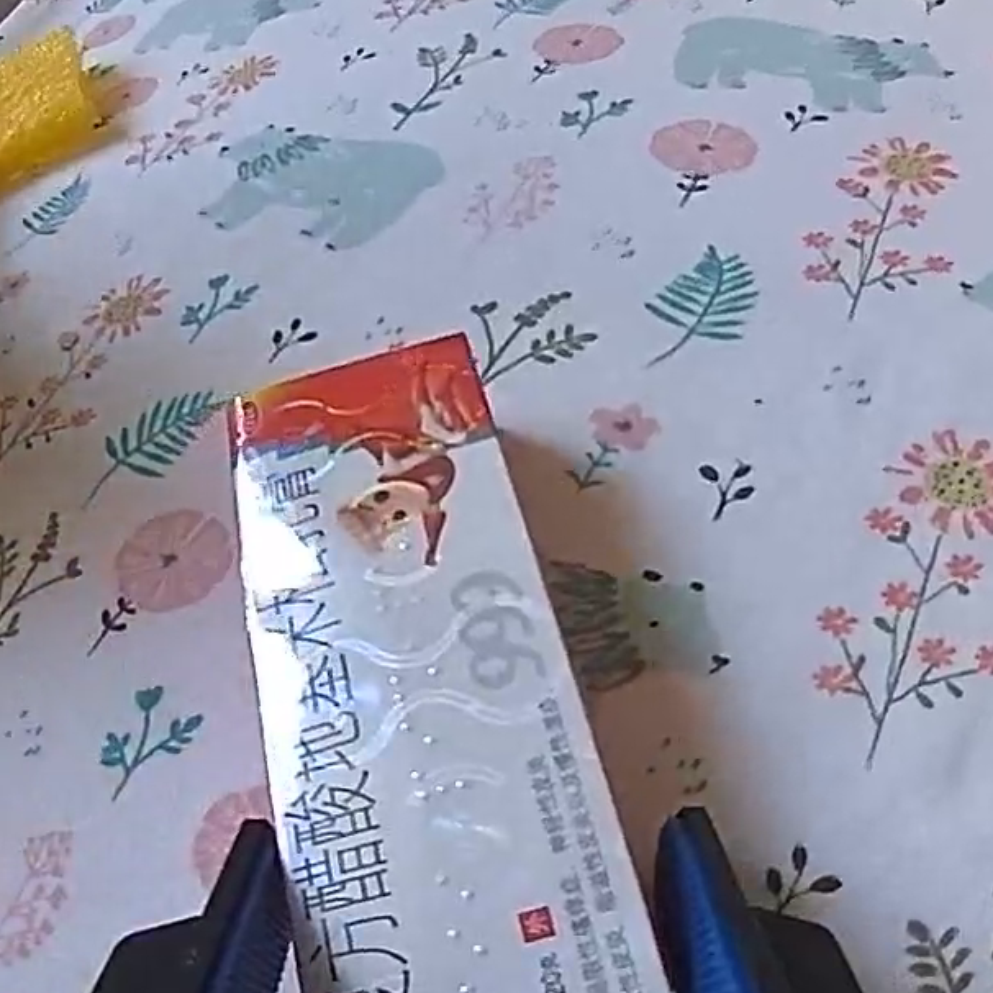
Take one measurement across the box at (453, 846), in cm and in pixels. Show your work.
Real span ≈ 3.7 cm
Endpoints: (293, 885), (612, 809)
Span in the image = sqrt((612 - 293)^2 + (885 - 809)^2) = 328 px
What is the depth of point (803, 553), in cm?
14.8
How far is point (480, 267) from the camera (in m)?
0.193
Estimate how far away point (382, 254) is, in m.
0.201
